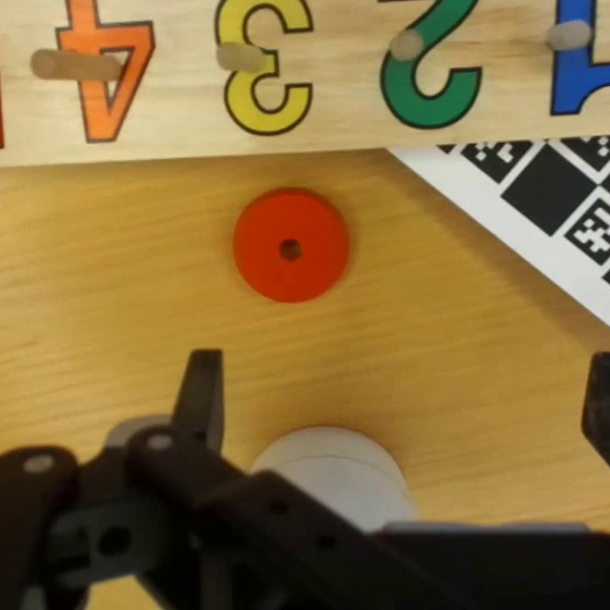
For this image, determine the depth of the red token.
a) 8 inches b) 17 inches c) 4 inches

a

Would the red token go between two walls 0.7 inches apart?
a) Yes b) No

b

Give an estimate of the distance between the numbered peg board at (333, 56) and the red token at (289, 226). Give it in inches. No need to be exact.

2 inches

Tell me how far into the scene the numbered peg board sits, measured from the camera.
a) 7 inches b) 14 inches

a

